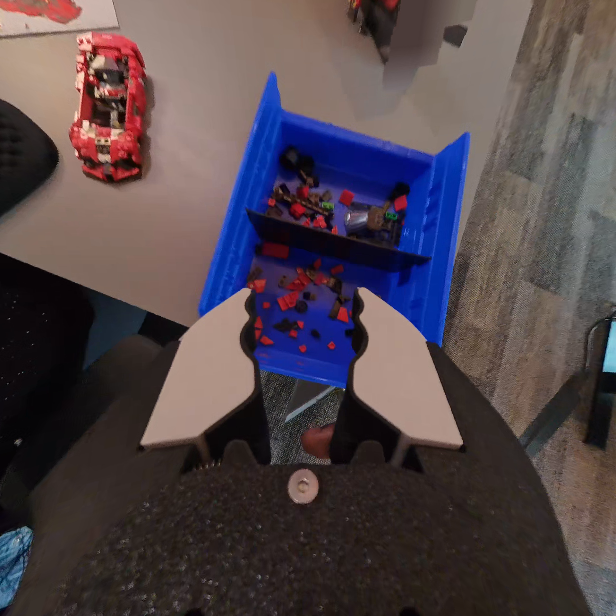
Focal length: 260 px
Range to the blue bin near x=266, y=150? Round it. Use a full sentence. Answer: In camera coordinates, the blue bin near x=266, y=150 has a depth of 28 cm.
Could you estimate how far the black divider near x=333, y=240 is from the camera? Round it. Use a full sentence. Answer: The camera depth at the black divider near x=333, y=240 is 28 cm.
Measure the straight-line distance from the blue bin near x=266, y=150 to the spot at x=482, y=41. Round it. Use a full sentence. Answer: Between the blue bin near x=266, y=150 and the spot at x=482, y=41, the distance is 45 cm.
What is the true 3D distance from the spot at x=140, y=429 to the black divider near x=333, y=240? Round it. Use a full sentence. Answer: Measured in 3D, the distance from the spot at x=140, y=429 to the black divider near x=333, y=240 is 25 cm.
